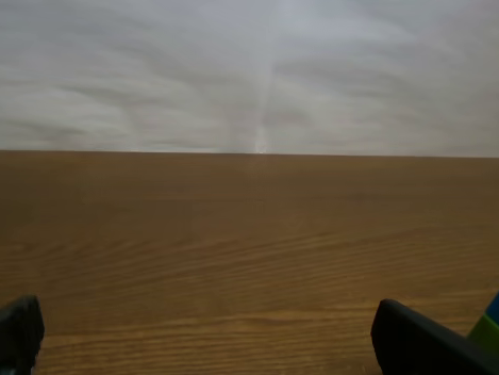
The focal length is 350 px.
(1) The distance from the gripper fingertips to the green cube @ 488,335 is what? Tell me briefly.
Solution: Distance from the fingertips to the green cube @ 488,335: 23.8cm.
